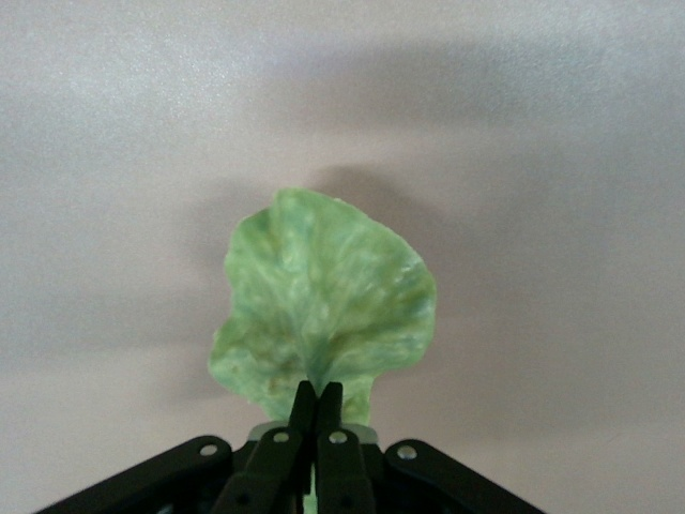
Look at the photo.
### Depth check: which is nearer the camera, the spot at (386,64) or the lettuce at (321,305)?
lettuce at (321,305)

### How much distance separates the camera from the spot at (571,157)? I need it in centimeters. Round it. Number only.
21

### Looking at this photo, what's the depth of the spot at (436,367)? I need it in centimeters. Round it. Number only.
25

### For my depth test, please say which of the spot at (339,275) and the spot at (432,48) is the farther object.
spot at (432,48)

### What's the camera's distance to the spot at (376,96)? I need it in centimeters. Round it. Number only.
19

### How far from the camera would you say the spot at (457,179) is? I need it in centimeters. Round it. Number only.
21

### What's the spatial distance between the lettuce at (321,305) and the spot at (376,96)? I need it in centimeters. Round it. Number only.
10

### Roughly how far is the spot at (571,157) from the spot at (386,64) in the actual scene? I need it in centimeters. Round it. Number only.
10

